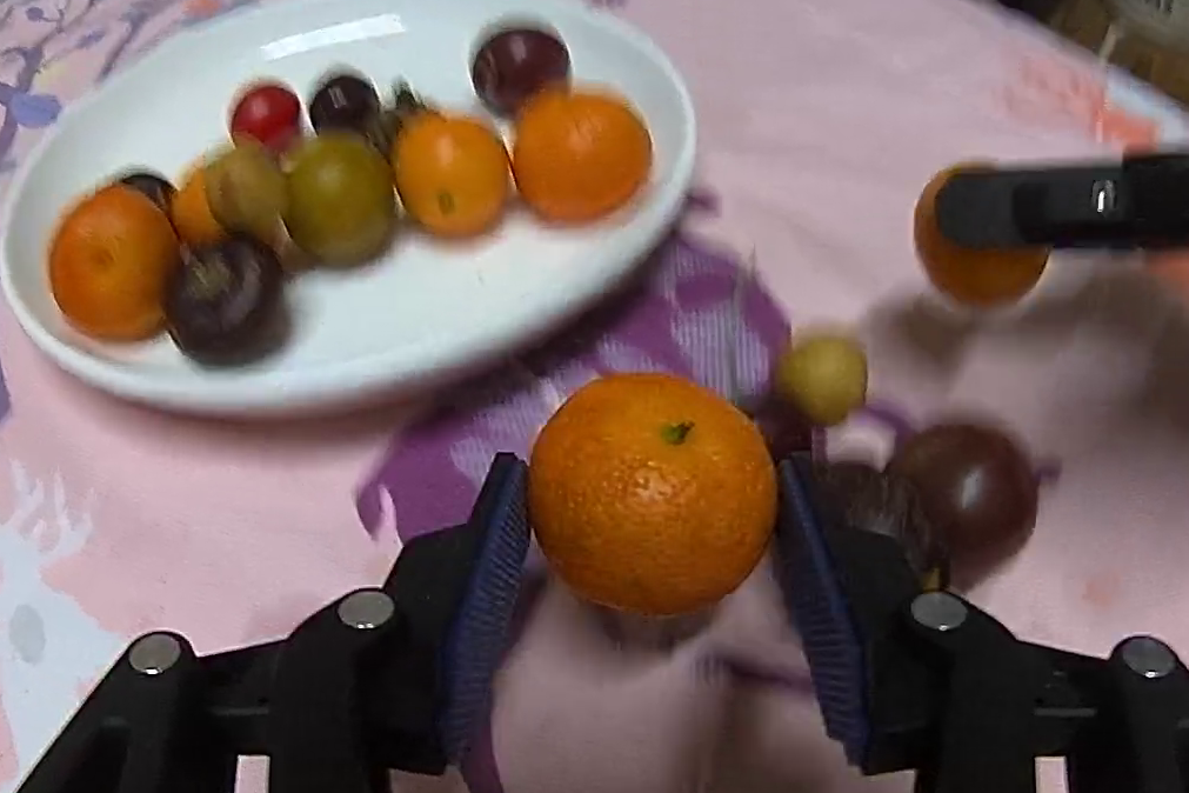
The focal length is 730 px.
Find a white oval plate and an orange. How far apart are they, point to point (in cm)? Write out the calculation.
White oval plate: pixel (427, 314), depth ~ 20.2 cm
Orange: pixel (649, 479), depth ~ 10.6 cm
Offset across the image ~ 6.8 cm
Depth offset = 20.2 - 10.6 = 9.6 cm
Straight-line distance = sqrt(offset across the image**2 + depth offset**2) = sqrt(6.8**2 + 9.6**2) = 11.8 cm
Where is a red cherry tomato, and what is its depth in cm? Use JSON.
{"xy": [264, 113], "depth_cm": 23.8}
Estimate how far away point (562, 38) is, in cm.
30.3
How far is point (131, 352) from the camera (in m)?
0.17
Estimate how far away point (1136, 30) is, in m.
1.03
